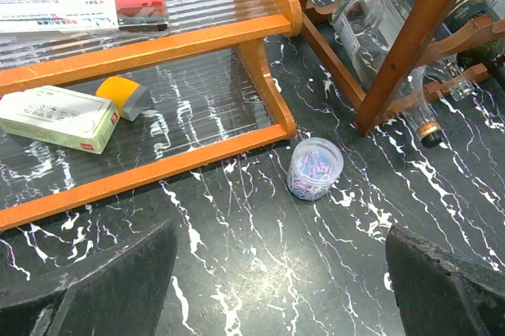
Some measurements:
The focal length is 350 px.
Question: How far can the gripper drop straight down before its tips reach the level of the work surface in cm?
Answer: 25.5 cm

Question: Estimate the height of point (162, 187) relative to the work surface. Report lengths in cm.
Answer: 0.0 cm

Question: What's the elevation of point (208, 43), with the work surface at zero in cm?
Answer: 15.3 cm

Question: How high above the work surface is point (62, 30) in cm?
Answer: 16.5 cm

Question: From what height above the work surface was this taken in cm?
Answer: 39.7 cm

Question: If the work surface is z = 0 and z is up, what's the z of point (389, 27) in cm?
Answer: 6.1 cm

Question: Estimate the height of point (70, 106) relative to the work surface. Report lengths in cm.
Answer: 5.4 cm

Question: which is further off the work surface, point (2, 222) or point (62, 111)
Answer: point (62, 111)

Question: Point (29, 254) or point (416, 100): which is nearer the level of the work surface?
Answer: point (29, 254)

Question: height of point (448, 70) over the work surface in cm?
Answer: 4.2 cm

